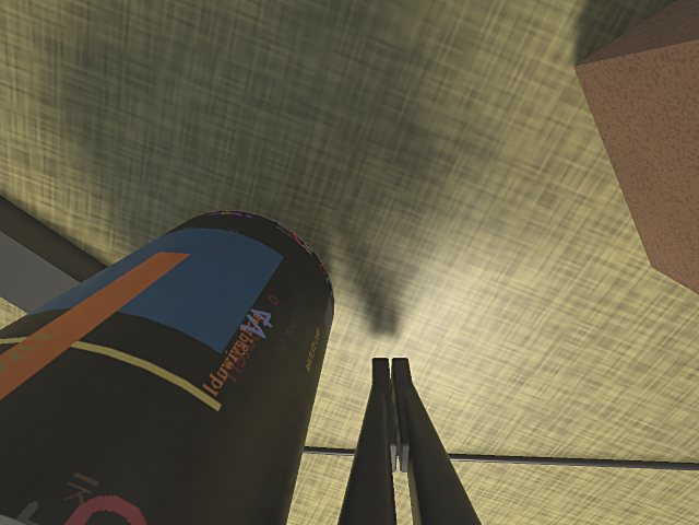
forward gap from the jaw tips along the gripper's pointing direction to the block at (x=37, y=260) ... 1.1 cm
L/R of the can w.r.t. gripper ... left
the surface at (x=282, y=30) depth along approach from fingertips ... 2.3 cm
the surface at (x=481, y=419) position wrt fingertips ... right 4.5 cm, down 4.1 cm and forward 1.3 cm
